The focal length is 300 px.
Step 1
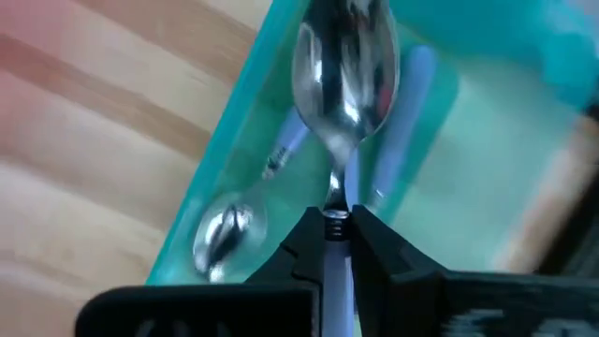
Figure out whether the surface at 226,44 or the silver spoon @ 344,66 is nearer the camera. silver spoon @ 344,66
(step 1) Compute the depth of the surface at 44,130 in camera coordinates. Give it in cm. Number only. 15.6
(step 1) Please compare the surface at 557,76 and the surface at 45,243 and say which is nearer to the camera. surface at 45,243
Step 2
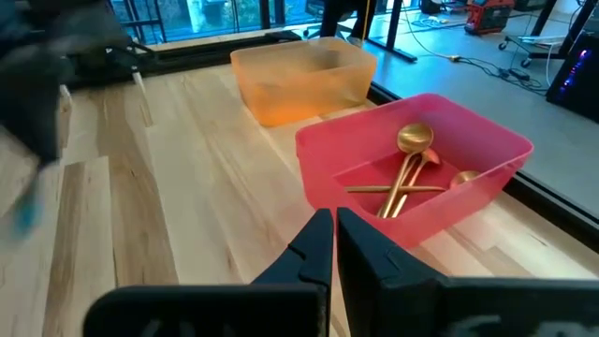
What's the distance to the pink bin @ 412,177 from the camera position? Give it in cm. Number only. 32.1
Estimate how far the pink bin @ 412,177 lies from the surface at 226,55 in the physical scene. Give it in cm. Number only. 43.9
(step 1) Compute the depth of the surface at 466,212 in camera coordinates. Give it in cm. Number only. 21.3
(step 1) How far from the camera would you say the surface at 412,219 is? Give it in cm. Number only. 20.3
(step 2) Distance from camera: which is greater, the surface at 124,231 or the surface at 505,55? surface at 505,55
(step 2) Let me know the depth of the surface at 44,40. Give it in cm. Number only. 21.7
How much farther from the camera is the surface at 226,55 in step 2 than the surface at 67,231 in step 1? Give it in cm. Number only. 42.0
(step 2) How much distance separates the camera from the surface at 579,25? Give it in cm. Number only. 243.3
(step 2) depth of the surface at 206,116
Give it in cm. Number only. 43.0
